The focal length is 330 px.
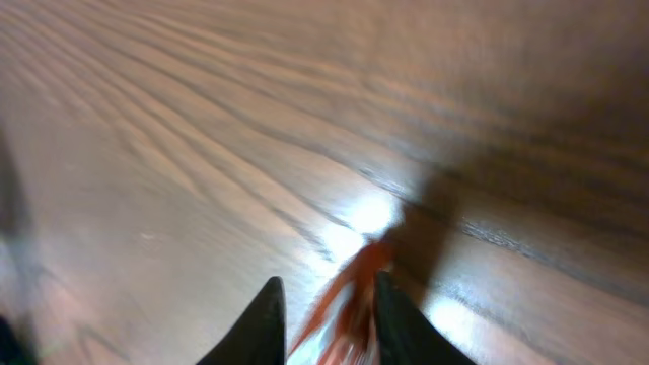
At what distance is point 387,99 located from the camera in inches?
4.87

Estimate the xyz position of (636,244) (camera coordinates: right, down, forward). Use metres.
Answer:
(0.088, 0.018, 0.092)

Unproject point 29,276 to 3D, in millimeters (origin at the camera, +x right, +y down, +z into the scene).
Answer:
(-352, 115, 394)

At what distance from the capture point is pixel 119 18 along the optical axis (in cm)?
21.1

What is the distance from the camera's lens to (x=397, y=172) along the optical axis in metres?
0.13

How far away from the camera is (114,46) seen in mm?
218

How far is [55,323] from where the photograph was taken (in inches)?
14.57

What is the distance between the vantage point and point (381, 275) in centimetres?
9.0

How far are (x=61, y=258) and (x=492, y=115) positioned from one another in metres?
0.40

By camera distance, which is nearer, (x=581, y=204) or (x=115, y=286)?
(x=581, y=204)

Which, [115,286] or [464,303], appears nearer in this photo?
[464,303]

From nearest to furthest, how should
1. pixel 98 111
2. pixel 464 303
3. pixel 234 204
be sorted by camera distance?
pixel 464 303
pixel 234 204
pixel 98 111

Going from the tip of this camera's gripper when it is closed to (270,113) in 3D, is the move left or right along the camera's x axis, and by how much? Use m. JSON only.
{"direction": "left", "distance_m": 0.024}

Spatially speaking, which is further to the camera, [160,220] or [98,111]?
[98,111]

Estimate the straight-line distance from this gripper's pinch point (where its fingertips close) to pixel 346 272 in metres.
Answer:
0.05

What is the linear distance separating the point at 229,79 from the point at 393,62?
0.284 feet

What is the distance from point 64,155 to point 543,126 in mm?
350

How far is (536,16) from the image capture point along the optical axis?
0.315 ft

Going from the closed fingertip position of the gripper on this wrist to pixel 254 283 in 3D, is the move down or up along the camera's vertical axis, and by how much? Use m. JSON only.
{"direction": "down", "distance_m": 0.021}

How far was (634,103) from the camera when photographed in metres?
0.09

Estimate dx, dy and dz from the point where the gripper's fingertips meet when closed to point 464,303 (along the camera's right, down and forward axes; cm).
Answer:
(5.3, 1.0, 2.5)

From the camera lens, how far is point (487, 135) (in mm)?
108

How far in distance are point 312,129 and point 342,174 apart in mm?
24

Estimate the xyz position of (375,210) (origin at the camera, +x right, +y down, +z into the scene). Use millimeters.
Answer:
(22, 12, 134)

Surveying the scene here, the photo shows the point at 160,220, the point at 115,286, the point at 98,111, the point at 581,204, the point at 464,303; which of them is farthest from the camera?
the point at 115,286

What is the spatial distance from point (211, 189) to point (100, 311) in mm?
211

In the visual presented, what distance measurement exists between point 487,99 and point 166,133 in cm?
17.7
